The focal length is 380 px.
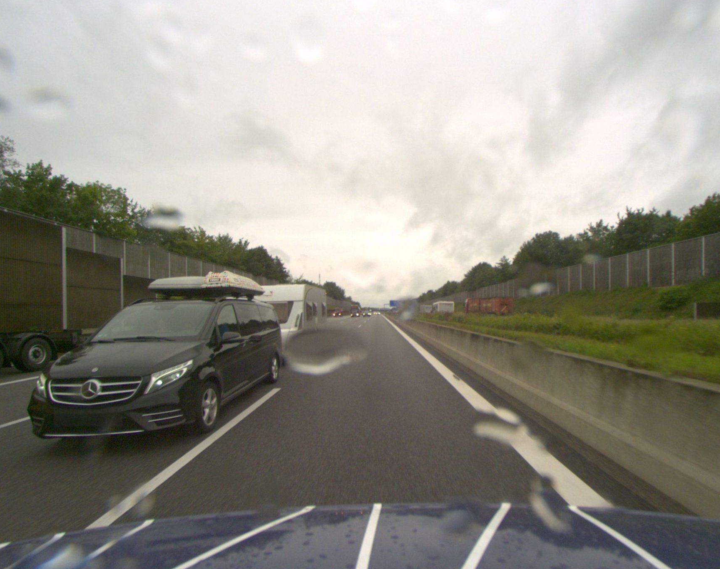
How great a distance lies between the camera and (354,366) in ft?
36.9

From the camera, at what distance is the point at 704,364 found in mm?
4424

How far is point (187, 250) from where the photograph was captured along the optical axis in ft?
169

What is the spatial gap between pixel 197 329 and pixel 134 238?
4845cm

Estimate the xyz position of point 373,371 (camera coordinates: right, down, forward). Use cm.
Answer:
(38, 240, 1021)

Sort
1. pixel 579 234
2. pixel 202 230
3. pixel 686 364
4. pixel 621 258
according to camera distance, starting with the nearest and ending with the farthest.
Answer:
1. pixel 686 364
2. pixel 621 258
3. pixel 202 230
4. pixel 579 234

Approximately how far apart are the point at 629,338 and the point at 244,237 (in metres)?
79.2

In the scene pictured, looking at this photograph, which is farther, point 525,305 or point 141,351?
point 525,305

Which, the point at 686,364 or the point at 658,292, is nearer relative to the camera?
the point at 686,364

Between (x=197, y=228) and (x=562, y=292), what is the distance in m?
63.2

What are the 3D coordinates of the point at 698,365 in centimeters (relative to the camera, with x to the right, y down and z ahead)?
(430, 104, 457)

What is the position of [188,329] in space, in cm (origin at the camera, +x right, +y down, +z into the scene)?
(-327, 89, 742)

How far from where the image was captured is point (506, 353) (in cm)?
684

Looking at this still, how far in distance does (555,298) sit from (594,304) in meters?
15.2

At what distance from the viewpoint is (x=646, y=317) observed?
121ft

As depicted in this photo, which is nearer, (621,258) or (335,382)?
(335,382)

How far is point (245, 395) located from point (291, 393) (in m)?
1.43

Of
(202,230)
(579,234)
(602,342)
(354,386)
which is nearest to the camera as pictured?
(602,342)

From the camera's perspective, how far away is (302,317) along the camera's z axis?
36.2 feet

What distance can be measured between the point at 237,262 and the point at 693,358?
7306 centimetres

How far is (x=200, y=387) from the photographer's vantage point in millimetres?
4897

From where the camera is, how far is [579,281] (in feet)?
205

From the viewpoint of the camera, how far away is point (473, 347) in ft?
30.4
